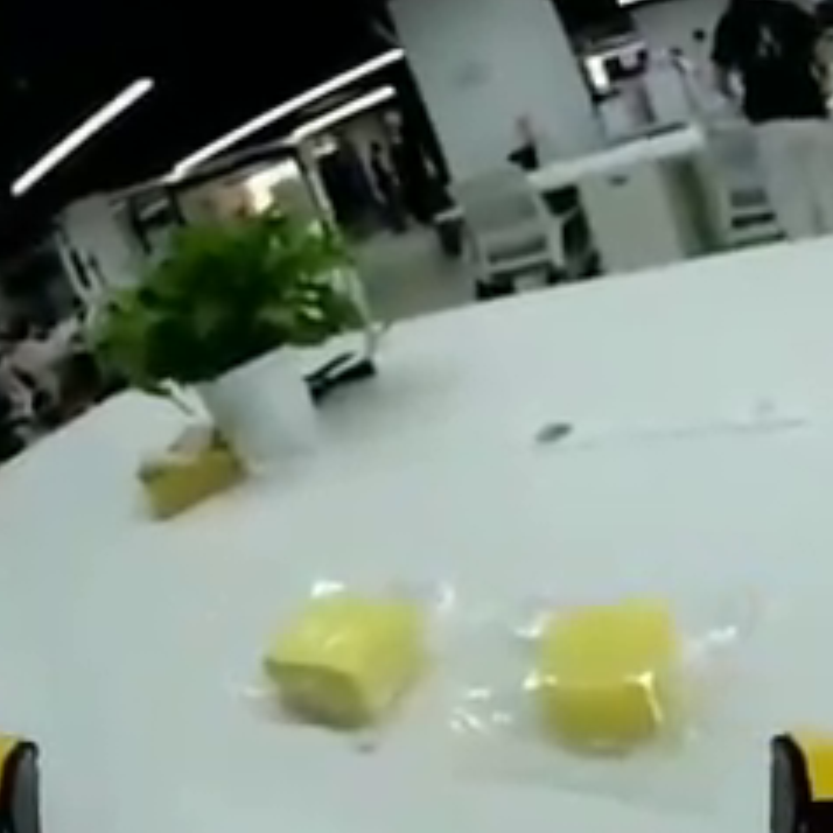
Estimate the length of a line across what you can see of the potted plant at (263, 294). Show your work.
Actual size ≈ 27.0 cm
Edge pixels: (198, 392), (311, 224)
Size in the image = √((311 − 198)² + (392 − 224)²) = 202 px
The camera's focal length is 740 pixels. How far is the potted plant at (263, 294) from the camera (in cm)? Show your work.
Depth = focal length × actual size ÷ size in the image = 740 × 27.0 ÷ 202 = 98.9 cm
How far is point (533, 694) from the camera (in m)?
0.40
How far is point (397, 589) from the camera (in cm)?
55.4
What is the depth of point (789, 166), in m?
2.45
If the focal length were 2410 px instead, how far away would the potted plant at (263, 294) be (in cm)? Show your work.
Depth = focal length × actual size ÷ size in the image = 2410 × 27.0 ÷ 202 = 322.1 cm
